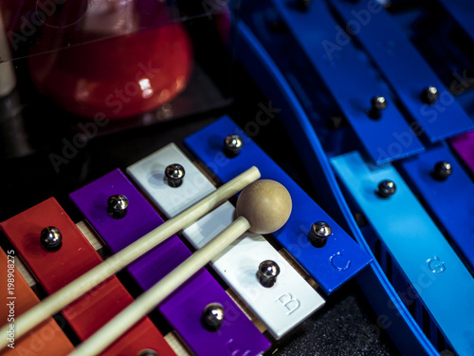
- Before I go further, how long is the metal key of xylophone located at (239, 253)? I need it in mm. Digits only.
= 90
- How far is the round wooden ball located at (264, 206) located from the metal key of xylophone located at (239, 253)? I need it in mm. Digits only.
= 23
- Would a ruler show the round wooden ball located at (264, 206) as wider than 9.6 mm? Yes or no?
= Yes.
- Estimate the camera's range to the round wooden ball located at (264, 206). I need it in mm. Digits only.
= 343
